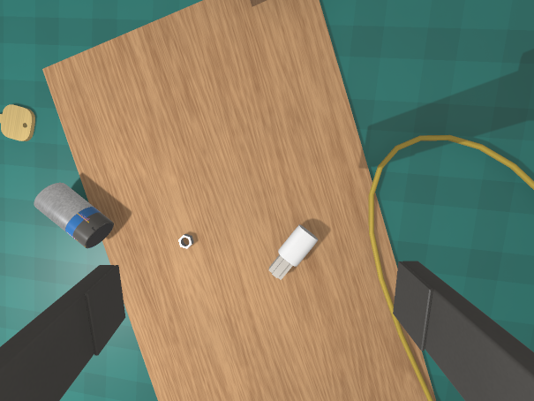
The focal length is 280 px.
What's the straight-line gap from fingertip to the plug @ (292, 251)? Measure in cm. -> roughly 10.0 cm
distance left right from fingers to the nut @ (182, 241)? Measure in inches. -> It comes to 2.3 in left.
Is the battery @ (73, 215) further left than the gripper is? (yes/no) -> yes
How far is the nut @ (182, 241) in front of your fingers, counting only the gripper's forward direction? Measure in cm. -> Roughly 11.5 cm.
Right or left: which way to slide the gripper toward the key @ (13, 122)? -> Left, I think.
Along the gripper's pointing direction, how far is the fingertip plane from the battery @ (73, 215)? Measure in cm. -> 10.6 cm forward.
